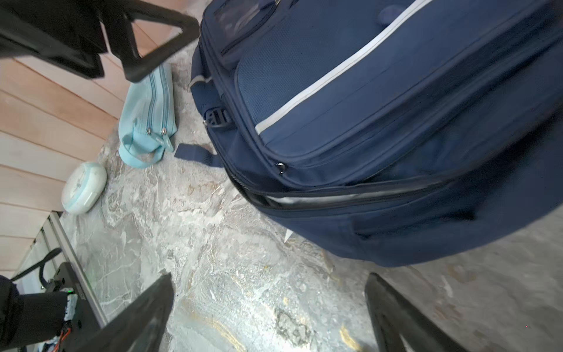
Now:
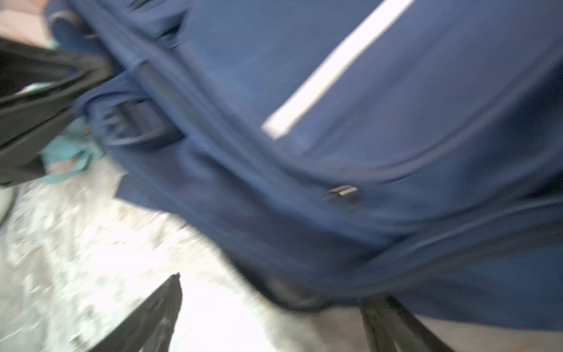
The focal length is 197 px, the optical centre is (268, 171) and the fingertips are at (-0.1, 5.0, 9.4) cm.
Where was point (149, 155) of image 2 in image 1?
[220, 134]
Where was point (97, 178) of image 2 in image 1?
[170, 166]
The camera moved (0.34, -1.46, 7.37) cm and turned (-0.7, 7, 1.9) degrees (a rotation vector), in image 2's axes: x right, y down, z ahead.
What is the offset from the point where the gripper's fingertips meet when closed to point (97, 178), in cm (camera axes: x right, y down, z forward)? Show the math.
Same point in image 1: (170, 166)
Lens distortion: small
Corrected for the turn = (170, 166) rotated by (0.7, -7, -1.9) degrees = (138, 167)
Shift in x = 138 - 97 = 41 px
Pixels from centre = 138 - 268 = -130 px
Depth = (focal length * move right - pixels from centre * move ahead) / shift = (197 * 0.34 - (-130) * 7.37) / 41 = (66.98 - (-958.1)) / 41 = 1025.08 / 41 = 25.0 cm
Right of the camera ≈ -21.5 cm
Down from the camera ≈ 0.8 cm
From the fingertips = (right, down, depth) - fingertips = (-21.5, 0.8, 25.0) - (-0.1, 5.0, 9.4) = (-21.4, -4.2, 15.6) cm
Between the fingers? no
